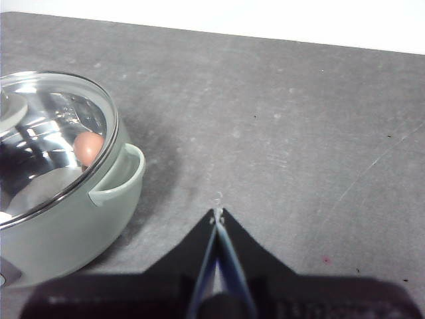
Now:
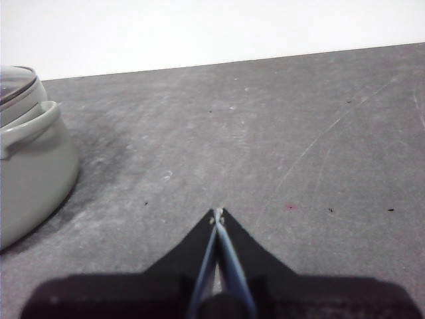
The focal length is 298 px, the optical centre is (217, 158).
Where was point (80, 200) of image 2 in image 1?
[143, 211]
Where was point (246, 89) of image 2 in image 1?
[291, 90]
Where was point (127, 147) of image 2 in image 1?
[178, 151]
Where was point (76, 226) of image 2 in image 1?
[144, 242]
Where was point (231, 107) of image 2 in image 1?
[275, 116]
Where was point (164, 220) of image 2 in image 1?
hidden
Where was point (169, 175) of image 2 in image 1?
[220, 198]
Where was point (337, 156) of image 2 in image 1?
[370, 209]
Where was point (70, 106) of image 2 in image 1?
[110, 72]
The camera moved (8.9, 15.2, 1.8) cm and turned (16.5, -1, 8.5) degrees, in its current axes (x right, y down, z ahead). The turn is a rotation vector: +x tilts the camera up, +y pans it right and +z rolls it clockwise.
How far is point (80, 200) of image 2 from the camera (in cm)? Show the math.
Same point in image 1: (143, 211)
Lens distortion: small
With the camera's turn undone = (143, 211) rotated by (-16.5, 1, -8.5) degrees = (157, 318)
Disparity in y = 318 - 200 = 118 px
Pixels from centre = 318 - 158 = 160 px
Depth = (focal length * move down - pixels from centre * move ahead) / disparity = (298 * 15.2 - 160 * 1.8) / 118 = (4529.6 - 288) / 118 = 4241.6 / 118 = 35.9 cm
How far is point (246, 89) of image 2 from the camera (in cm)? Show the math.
Same point in image 1: (291, 90)
Lens distortion: small
With the camera's turn undone = (291, 90) rotated by (-16.5, 1, -8.5) degrees = (290, 166)
Disparity in y = 166 - 89 = 77 px
Pixels from centre = 166 - 158 = 8 px
Depth = (focal length * move down - pixels from centre * move ahead) / disparity = (298 * 15.2 - 8 * 1.8) / 77 = (4529.6 - 14.4) / 77 = 4515.2 / 77 = 58.6 cm
